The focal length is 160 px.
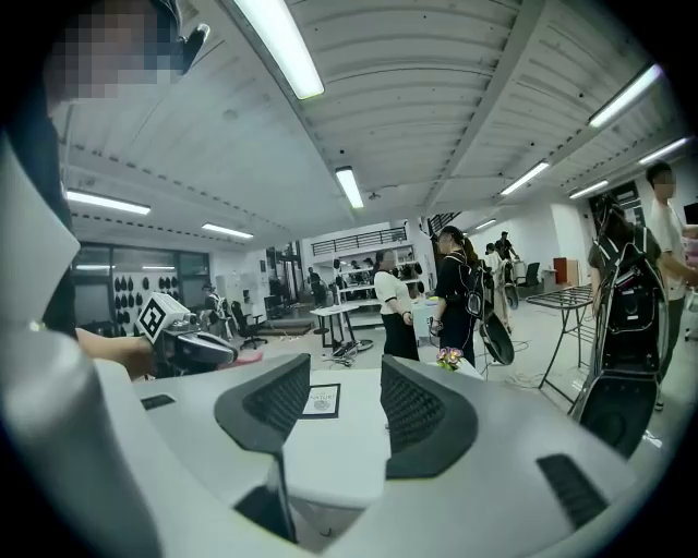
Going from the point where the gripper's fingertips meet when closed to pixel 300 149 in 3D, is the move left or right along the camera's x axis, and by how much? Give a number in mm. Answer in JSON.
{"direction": "left", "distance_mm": 606}

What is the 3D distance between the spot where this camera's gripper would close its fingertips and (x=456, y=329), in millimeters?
1411

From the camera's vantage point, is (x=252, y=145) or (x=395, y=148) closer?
(x=252, y=145)

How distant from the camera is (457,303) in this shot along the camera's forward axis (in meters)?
1.163

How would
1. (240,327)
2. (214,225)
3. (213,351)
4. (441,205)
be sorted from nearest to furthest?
(213,351) < (214,225) < (240,327) < (441,205)

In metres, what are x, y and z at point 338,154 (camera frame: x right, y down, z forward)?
(-0.151, -1.653, 1.925)

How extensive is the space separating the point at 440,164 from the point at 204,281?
6.097m

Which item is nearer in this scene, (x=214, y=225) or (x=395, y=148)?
(x=395, y=148)

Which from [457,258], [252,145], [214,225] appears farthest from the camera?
[214,225]

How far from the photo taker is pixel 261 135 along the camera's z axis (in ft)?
4.341

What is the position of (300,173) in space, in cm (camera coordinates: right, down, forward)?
(-74.7, -155.5, 220.6)

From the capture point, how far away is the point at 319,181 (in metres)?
2.513

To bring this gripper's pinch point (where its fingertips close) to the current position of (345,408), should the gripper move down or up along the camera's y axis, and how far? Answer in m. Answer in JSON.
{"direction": "down", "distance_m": 0.456}

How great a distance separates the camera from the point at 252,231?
145.37 inches

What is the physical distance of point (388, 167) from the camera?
236.2cm

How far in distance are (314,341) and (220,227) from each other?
2985mm

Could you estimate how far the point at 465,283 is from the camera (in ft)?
3.728

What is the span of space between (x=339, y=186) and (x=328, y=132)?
96.2 centimetres

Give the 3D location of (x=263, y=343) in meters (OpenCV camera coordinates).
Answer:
(-2.062, 1.618, 3.509)

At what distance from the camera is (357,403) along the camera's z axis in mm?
553

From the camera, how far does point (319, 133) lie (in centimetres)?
150.0

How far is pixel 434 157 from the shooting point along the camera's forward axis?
2.117 metres

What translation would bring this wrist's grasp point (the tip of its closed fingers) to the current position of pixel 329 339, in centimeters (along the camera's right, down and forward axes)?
(-41.5, 129.4, 324.7)

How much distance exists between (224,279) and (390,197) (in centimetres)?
470.1

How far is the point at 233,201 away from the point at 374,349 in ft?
11.923

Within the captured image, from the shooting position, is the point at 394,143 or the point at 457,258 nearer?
the point at 457,258

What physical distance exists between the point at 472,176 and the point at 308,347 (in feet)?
15.654
